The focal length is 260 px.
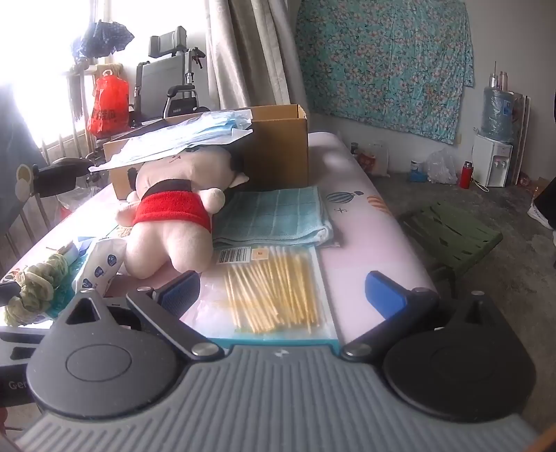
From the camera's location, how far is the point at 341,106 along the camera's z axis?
62.32 inches

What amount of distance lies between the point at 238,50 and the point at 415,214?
35.35 inches

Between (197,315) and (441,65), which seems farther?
(441,65)

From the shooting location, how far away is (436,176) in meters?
1.61

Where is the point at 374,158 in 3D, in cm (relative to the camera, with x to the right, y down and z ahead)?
(64.5, -41.7, 170.6)

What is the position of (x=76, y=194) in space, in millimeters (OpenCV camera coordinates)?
(-1191, -140, 1164)

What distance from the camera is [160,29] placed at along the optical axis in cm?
135.8

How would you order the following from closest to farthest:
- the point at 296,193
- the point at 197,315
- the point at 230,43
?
the point at 197,315 → the point at 296,193 → the point at 230,43

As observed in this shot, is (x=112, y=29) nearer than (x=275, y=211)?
No

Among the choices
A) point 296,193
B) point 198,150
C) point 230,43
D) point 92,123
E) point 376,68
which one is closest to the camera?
point 198,150

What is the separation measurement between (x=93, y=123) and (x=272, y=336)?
1.52 m

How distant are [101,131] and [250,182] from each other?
1.22 metres

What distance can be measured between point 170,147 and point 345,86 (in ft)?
5.08

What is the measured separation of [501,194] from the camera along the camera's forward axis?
52.69 inches

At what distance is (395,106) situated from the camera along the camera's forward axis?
5.111 feet

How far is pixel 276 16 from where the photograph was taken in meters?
0.82

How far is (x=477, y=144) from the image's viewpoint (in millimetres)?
1547

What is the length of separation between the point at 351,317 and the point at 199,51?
5.578 feet

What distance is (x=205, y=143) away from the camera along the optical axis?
276 mm

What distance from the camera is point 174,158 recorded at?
0.28 m

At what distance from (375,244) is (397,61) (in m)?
1.71

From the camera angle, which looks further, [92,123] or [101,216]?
[92,123]

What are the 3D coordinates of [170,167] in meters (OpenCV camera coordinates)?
(-0.124, -0.057, 0.269)
